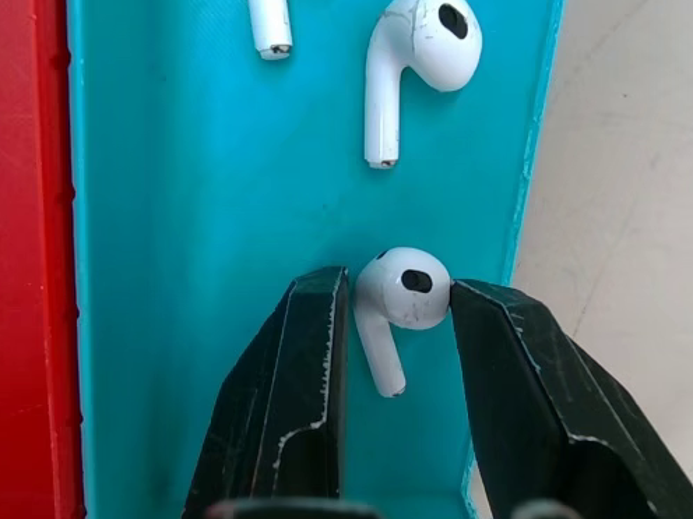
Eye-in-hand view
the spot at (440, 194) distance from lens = 11 centimeters.
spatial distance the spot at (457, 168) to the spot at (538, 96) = 2 centimeters.
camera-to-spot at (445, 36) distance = 9 centimeters.
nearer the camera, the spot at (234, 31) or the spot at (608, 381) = The spot at (608, 381).
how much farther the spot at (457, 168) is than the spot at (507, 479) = 4 centimeters.
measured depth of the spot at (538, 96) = 10 centimeters.
